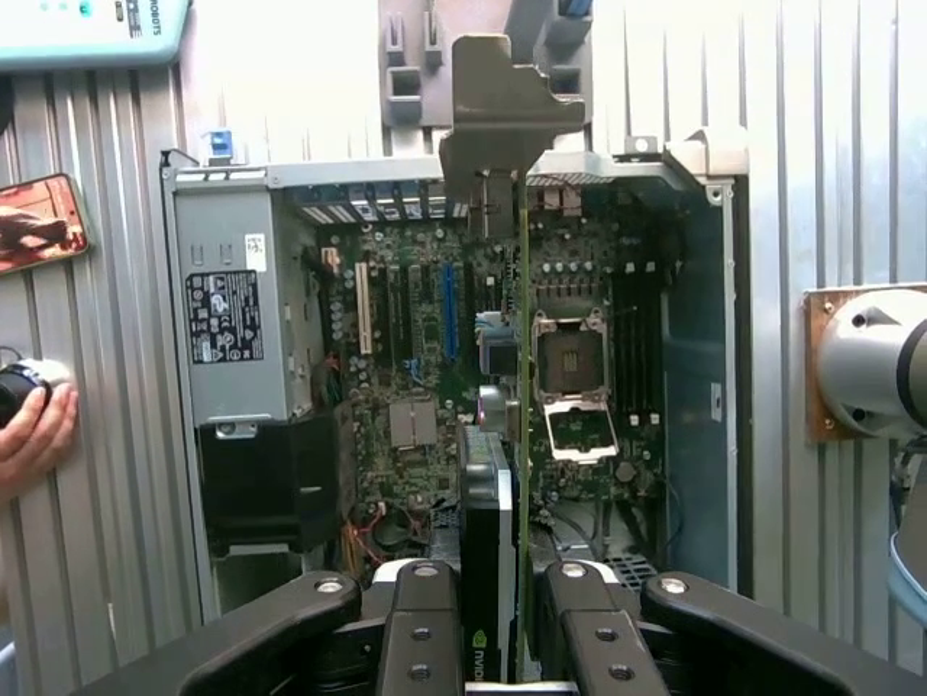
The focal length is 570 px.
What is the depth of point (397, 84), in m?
0.523
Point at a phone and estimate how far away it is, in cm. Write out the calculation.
Position in the image: (44, 221)
Opposite edges: (27, 182), (46, 261)
Size in the image = √((46 - 27)² + (261 - 182)²) = 81 px
Real size ≈ 7.9 cm
Distance from the camera = focal length · real size / size in the image = 570 · 7.9 / 81 = 55.6 cm
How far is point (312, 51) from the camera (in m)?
0.554
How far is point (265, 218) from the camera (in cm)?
40.1
